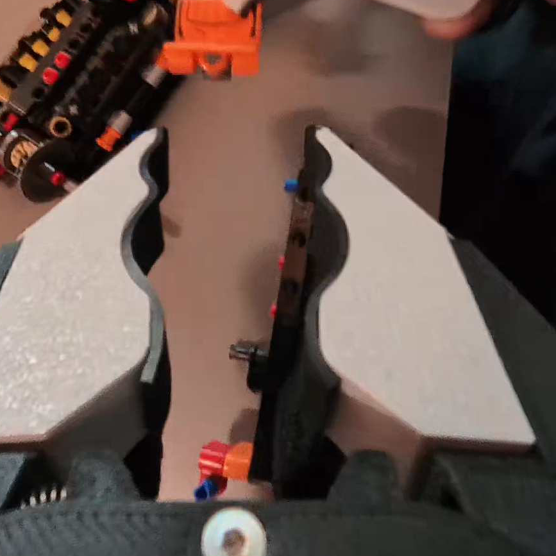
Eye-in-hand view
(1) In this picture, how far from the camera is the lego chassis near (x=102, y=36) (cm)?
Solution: That's 19.2 cm.
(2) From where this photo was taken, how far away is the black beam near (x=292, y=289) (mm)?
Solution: Close to 173 mm.
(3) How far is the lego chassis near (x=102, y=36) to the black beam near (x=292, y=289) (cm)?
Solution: The distance is about 12.8 cm.
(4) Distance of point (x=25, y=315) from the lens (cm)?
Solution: Maybe 7.7 cm.
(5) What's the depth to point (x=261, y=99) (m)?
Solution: About 0.209 m from the camera.
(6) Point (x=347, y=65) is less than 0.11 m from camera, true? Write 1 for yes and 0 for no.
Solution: 0
